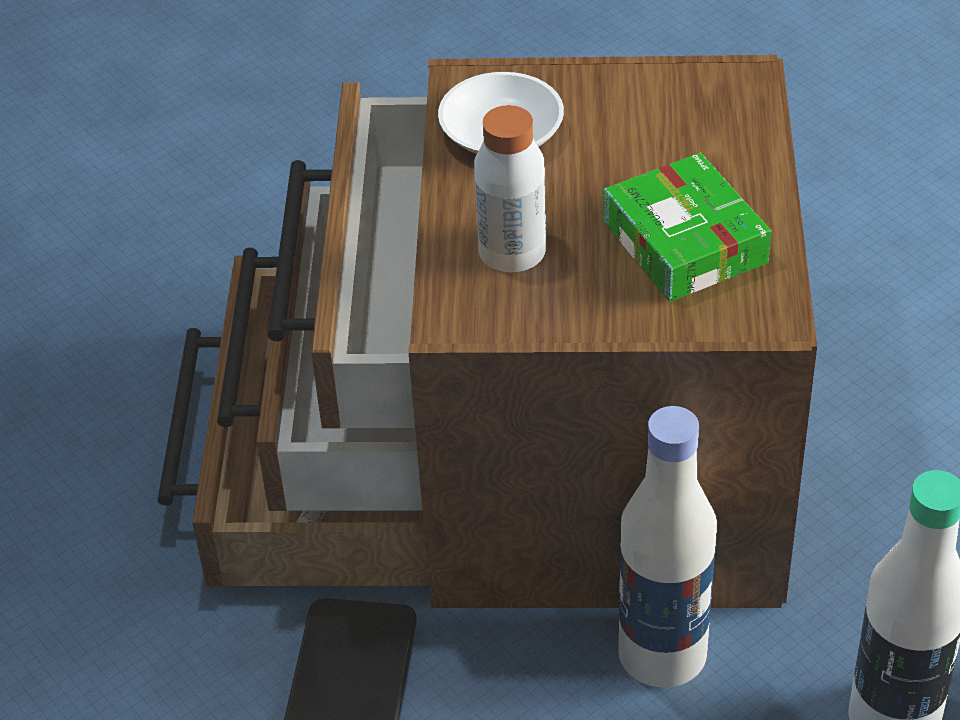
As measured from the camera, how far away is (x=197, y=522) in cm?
137.2

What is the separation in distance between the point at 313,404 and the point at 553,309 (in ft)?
0.80

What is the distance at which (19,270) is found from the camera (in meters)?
1.66

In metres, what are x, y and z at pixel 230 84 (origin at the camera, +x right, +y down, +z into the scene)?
(-0.223, -0.246, 1.820)

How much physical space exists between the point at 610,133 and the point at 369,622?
37.1cm

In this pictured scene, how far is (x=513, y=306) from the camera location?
125.4 centimetres

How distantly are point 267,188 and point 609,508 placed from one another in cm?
53.0

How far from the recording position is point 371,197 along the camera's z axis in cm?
142.7

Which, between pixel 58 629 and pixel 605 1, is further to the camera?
pixel 605 1

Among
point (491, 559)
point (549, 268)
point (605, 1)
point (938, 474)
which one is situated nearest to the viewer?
point (938, 474)

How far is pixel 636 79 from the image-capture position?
140.0 cm

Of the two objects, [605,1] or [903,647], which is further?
[605,1]

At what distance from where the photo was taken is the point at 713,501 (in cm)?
132.3

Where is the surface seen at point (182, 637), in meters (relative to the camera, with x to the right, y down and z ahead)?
(-0.205, 0.191, 1.406)

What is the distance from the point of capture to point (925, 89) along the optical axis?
1.78 metres

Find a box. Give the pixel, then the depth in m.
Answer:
(686, 226), 1.255 m

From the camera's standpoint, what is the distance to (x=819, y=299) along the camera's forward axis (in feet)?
5.28

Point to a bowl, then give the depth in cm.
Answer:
(495,92), 138.2 cm

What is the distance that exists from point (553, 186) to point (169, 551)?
390 millimetres
